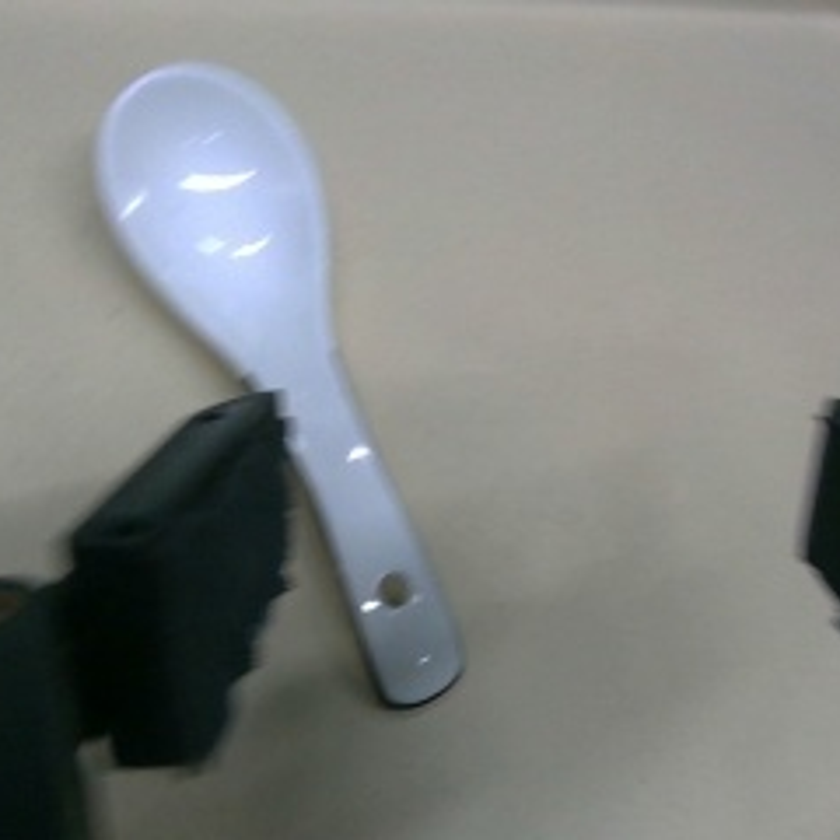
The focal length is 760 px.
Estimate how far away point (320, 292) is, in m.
0.17
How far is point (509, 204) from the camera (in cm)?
20.8
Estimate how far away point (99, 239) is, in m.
0.16
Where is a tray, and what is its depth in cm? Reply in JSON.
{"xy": [694, 218], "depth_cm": 23.1}
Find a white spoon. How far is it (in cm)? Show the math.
Pixel: (208, 180)
Opposite edges: (151, 72), (453, 676)
Apparent span = √((453 - 151)² + (676 - 72)²) = 675 px
Physical span ≈ 13.7 cm
Depth = focal length · physical span / apparent span = 760 · 13.7 / 675 = 15.4 cm
